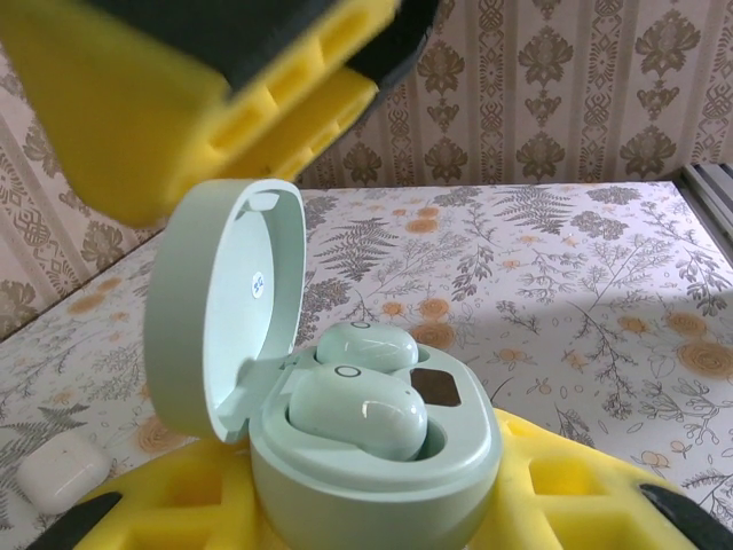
[request] Give your best guess for how wide the earbud near [368, 409] is. (in centimetres)
[reply] 1.1 cm
[request] What depth does the camera see the earbud near [368, 409] at? (in centimetres)
[reply] 6.0 cm
[request] Where along the depth axis is the charging case near [225, 292], counting from the camera? (in centimetres)
[reply] 7.6 cm
[request] length the earbud near [368, 409] please
(in centimetres)
[reply] 2.0 cm
